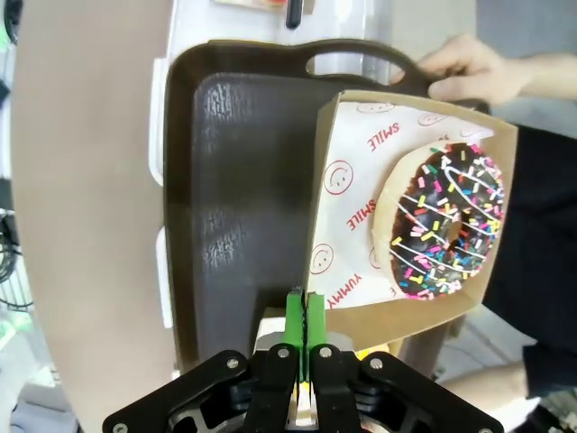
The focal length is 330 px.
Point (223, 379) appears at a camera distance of 9.6 cm.
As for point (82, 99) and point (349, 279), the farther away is point (82, 99).
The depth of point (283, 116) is 25.6 cm.
